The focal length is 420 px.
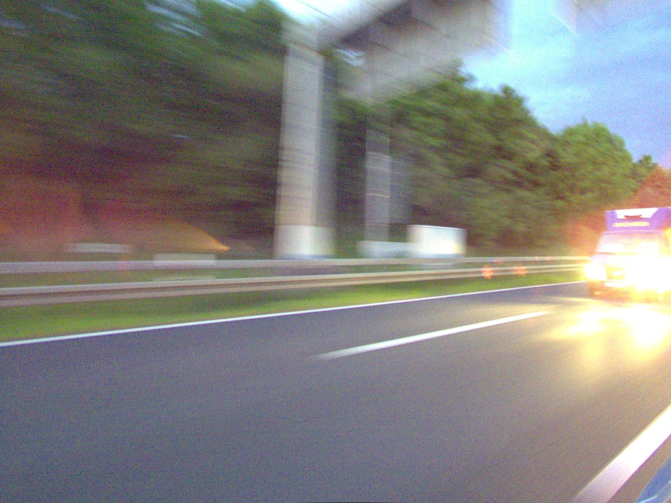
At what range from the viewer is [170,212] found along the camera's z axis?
47.1 ft

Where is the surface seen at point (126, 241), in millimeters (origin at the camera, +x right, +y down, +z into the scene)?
(-6457, -293, 13148)

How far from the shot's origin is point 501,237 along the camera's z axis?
88.8 ft

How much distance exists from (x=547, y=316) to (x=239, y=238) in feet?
35.7

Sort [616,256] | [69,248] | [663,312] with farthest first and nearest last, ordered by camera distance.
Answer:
[616,256] → [69,248] → [663,312]

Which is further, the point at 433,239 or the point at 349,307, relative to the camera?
the point at 433,239

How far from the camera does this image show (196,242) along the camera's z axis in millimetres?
14354

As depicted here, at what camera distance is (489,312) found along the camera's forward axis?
9615mm

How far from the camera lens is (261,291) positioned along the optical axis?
11374 millimetres

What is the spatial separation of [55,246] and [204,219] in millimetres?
4941

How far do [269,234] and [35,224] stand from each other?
24.2 feet

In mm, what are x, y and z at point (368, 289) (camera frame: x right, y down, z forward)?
(994, 1120, 12616)

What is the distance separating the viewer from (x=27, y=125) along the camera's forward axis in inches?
436

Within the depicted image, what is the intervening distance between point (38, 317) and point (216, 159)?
6.87 m

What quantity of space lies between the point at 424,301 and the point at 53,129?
10798mm

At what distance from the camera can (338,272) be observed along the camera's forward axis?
13290 millimetres

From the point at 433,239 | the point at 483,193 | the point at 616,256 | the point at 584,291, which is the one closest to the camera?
the point at 616,256

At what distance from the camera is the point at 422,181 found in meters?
22.6

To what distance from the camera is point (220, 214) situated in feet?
48.7

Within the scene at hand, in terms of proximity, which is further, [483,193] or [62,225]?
[483,193]

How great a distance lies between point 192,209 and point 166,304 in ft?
16.8

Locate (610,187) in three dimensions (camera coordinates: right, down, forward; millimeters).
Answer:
(21924, -4906, 32261)

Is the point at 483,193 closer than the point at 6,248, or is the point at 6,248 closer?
the point at 6,248
